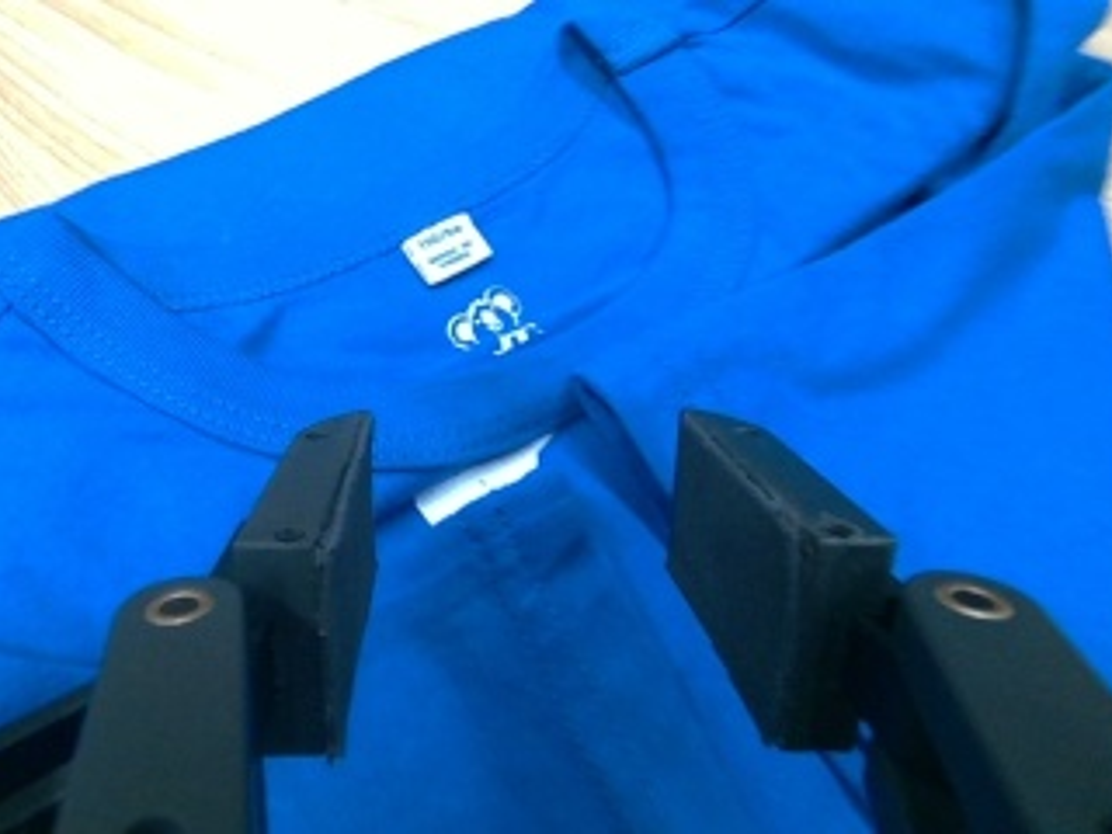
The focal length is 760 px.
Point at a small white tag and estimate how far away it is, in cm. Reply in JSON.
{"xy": [446, 248], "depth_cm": 15.3}
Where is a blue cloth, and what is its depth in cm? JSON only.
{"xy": [776, 185], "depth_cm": 15.6}
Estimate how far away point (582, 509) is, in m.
0.13
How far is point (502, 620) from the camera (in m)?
0.12
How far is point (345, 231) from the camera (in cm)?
15.5
